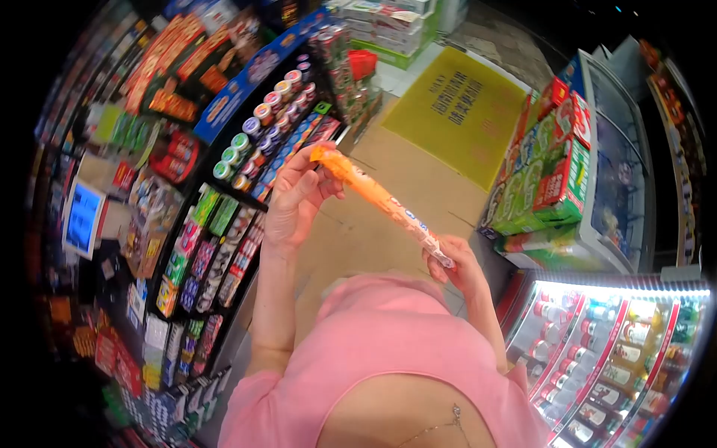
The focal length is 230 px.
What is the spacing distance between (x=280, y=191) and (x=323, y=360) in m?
0.194

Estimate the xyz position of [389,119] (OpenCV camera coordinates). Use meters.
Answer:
(0.144, -0.718, 1.392)

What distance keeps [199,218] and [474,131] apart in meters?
1.649

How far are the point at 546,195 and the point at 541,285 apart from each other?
0.585 meters

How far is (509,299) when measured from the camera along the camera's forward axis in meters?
1.160

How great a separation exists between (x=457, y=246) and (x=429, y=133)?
1227 mm

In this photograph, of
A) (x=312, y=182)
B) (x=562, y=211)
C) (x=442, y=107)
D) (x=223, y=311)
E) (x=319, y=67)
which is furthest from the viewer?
(x=442, y=107)

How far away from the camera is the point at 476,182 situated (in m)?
1.309

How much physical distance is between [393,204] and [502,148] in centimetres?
154.1

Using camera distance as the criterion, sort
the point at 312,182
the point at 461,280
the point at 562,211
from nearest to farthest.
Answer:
the point at 312,182
the point at 461,280
the point at 562,211

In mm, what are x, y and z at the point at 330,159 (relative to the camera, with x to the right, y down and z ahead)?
(-40, -74, 241)

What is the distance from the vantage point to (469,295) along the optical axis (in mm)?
358

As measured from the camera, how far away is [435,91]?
143.7 cm

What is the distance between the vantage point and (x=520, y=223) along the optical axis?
84.3cm

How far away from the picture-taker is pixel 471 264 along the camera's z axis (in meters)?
0.336

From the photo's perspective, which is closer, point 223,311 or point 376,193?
point 376,193

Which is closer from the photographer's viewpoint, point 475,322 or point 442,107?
point 475,322

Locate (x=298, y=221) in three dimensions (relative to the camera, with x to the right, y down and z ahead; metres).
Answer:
(-0.086, -0.008, 0.276)

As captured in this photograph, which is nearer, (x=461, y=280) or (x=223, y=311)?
(x=461, y=280)

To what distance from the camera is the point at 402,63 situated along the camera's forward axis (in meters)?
1.391

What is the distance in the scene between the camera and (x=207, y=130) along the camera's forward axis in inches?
20.29

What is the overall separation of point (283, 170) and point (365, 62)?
1.001 metres

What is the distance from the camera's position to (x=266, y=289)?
0.950ft
